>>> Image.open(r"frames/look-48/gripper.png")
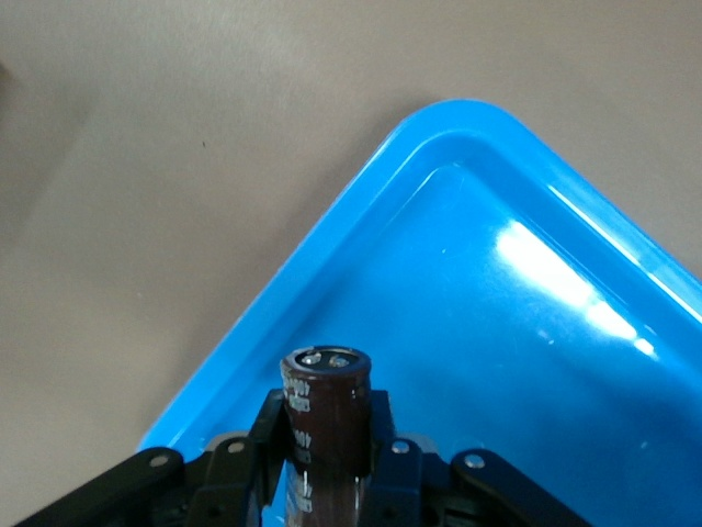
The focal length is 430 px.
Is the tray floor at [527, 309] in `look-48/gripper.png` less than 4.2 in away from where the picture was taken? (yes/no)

no

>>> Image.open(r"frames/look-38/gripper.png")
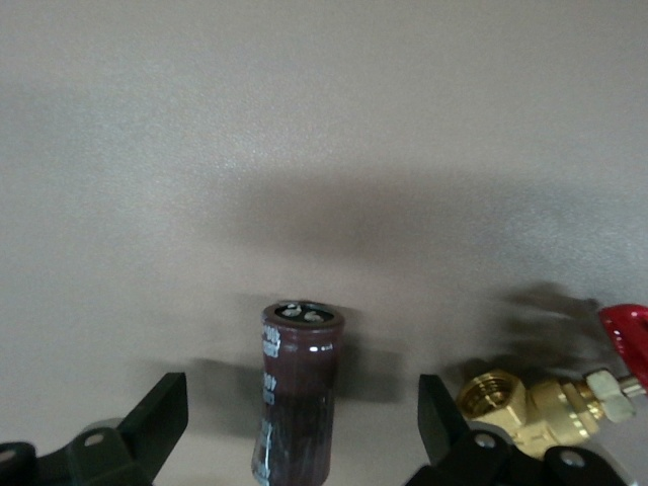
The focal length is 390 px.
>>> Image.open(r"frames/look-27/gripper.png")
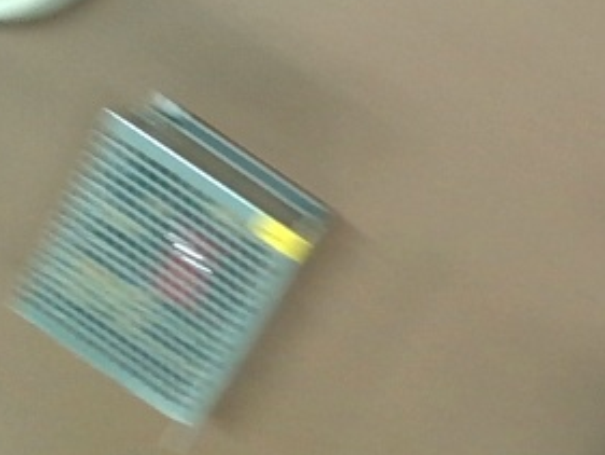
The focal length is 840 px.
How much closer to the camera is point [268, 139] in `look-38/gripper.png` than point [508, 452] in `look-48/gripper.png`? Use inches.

2.9 in

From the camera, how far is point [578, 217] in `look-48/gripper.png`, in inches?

6.8 in

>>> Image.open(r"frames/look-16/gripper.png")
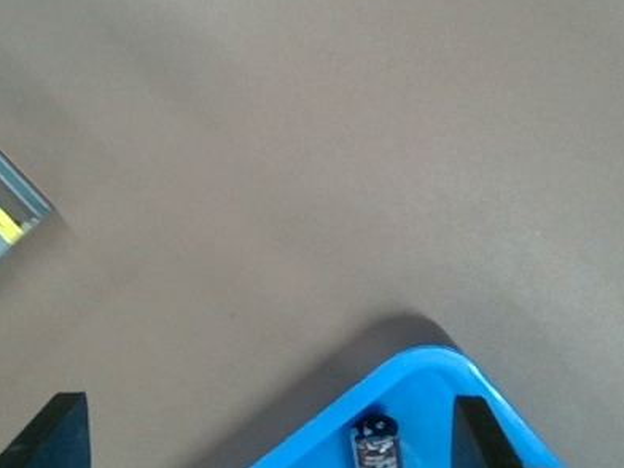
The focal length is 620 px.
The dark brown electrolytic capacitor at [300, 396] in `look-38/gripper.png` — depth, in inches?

5.2 in

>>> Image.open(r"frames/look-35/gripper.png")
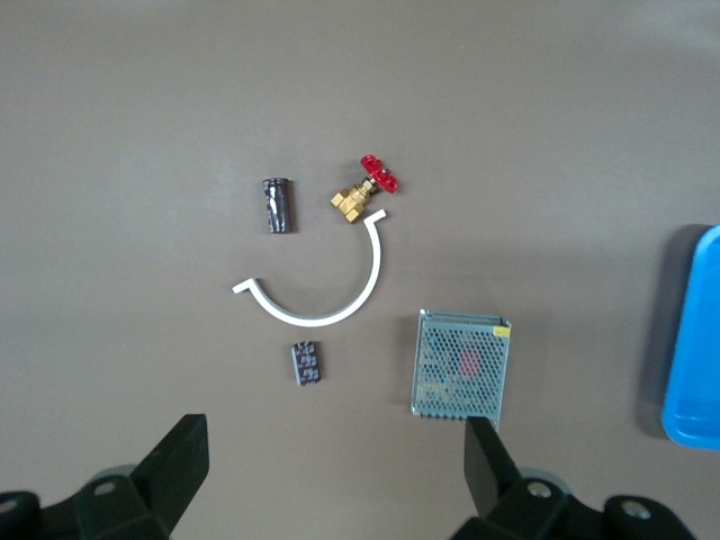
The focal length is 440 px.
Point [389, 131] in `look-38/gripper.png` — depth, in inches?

5.7 in

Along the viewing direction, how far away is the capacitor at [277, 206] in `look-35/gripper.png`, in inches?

19.6 in

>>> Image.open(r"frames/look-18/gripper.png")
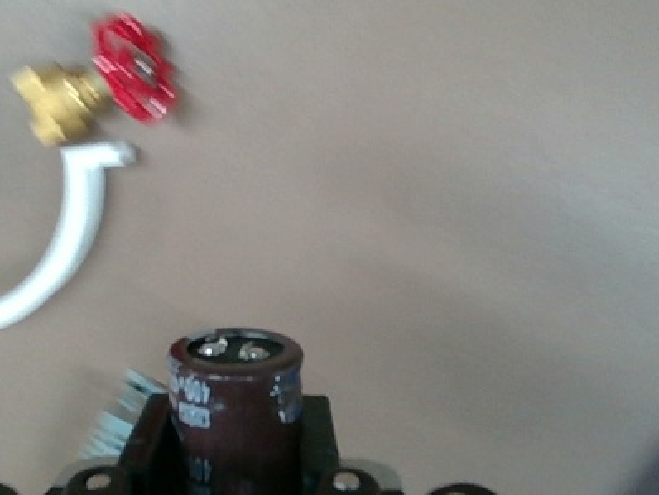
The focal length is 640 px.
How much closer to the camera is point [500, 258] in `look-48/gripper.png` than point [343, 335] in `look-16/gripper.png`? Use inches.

7.4 in

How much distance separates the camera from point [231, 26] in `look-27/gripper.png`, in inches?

15.4 in

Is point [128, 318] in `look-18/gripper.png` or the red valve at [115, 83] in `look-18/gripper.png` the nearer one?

the red valve at [115, 83] in `look-18/gripper.png`

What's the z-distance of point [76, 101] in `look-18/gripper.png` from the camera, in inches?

11.5 in

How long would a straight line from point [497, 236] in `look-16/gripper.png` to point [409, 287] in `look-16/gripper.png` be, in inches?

2.5 in

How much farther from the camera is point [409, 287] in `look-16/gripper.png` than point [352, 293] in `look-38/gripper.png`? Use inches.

9.2 in

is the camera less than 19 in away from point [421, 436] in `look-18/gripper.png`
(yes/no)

yes

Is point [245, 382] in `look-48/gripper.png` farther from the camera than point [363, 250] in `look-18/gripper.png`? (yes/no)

no

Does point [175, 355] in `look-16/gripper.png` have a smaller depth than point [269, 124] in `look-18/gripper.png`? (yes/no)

no

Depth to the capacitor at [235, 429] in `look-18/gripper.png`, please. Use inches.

5.1 in

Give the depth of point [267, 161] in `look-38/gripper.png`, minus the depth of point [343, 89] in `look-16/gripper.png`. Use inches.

-8.2 in

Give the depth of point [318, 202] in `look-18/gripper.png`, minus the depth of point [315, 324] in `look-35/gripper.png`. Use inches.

-6.9 in

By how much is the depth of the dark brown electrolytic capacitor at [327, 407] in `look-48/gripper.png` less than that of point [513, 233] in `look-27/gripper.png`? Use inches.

9.6 in

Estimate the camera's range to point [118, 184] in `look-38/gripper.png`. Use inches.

5.9 in

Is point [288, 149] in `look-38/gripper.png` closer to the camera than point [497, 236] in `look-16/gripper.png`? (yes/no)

yes

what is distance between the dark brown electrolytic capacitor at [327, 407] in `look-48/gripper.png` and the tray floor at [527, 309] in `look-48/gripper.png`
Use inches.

4.9 in

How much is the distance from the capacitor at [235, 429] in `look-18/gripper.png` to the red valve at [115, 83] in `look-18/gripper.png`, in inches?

7.7 in

